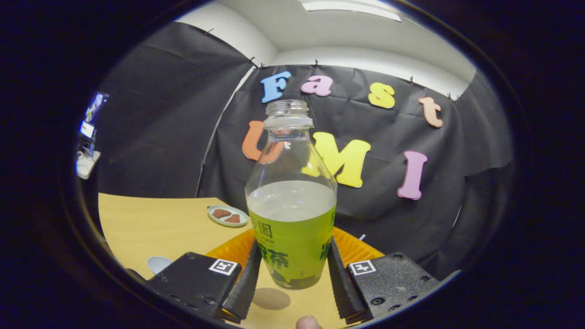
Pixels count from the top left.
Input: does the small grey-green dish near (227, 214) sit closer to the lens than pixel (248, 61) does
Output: Yes
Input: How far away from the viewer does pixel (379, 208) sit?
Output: Maybe 0.620 metres.
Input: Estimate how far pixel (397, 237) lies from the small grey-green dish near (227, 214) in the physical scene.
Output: The distance is about 0.898 metres.
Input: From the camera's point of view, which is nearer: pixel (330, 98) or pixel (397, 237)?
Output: The nearer one is pixel (397, 237).
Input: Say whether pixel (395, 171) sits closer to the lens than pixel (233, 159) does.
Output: Yes
